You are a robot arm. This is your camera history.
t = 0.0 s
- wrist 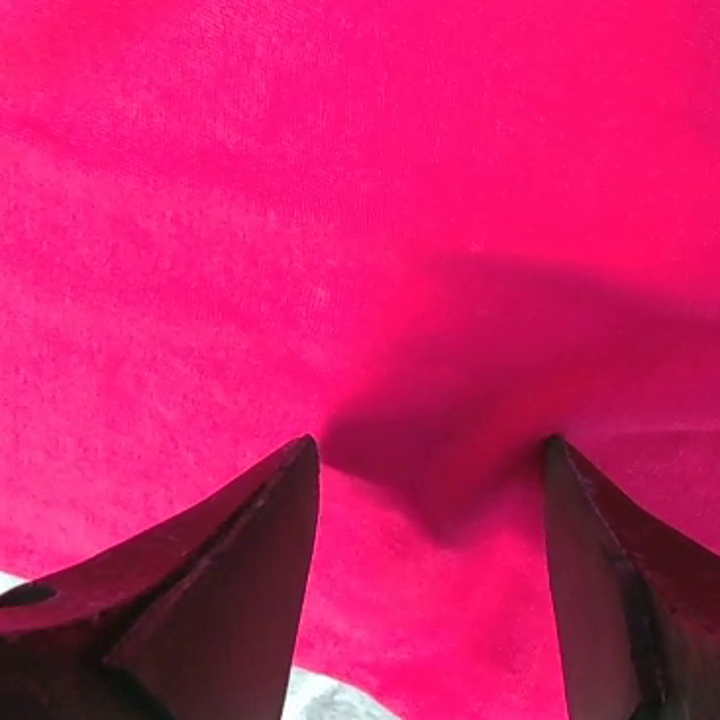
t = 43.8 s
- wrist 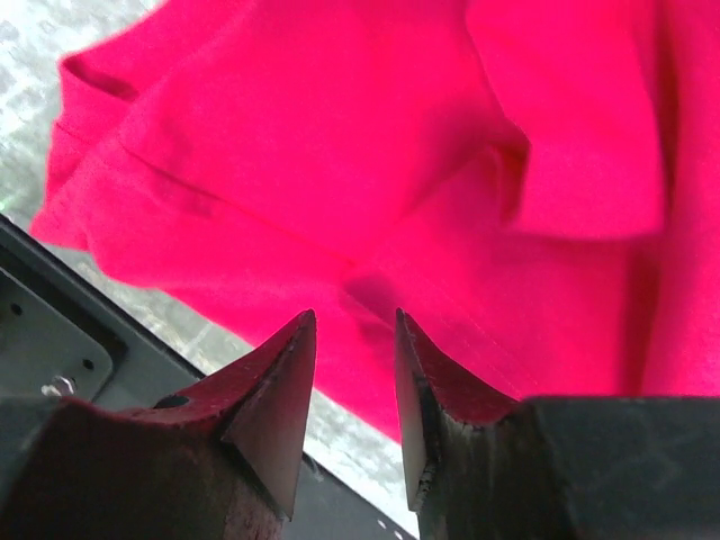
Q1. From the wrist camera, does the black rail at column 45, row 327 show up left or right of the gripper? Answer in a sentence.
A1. Pretty sure it's left.

